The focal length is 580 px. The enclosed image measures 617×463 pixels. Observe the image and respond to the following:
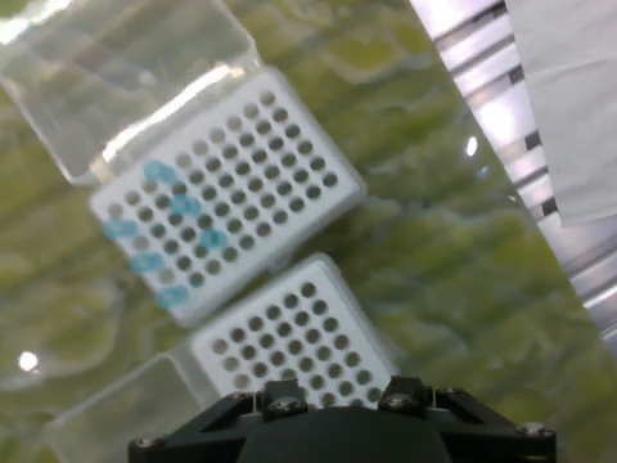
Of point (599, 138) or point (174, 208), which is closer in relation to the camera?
point (174, 208)

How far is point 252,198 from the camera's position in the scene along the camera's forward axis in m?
0.29

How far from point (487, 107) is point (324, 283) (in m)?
0.15

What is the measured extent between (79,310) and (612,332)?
12.62 inches

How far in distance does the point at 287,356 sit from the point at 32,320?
0.545 ft

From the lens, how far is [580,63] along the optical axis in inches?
13.32

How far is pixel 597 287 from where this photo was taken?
34.1cm

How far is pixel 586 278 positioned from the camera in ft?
1.12

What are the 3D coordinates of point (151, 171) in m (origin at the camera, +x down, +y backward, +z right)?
(-0.030, -0.297, -0.078)

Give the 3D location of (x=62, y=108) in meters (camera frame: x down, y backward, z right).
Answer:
(-0.073, -0.359, -0.146)

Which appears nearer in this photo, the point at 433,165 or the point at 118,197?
the point at 118,197

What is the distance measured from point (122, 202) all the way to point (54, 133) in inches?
3.69

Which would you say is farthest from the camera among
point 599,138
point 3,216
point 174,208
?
point 3,216

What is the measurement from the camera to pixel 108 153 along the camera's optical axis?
0.36m

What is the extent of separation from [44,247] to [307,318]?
17.1cm

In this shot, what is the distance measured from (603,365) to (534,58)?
0.19 meters

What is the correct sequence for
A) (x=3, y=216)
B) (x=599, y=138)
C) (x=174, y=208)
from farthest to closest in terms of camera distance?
(x=3, y=216) > (x=599, y=138) > (x=174, y=208)

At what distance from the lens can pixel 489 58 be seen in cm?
34.3

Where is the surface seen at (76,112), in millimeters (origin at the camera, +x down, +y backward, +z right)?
(-71, -358, -137)

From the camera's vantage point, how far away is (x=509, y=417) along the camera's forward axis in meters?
0.34

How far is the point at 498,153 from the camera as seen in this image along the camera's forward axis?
343mm

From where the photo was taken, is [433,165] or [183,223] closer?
[183,223]

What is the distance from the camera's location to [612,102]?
337 mm
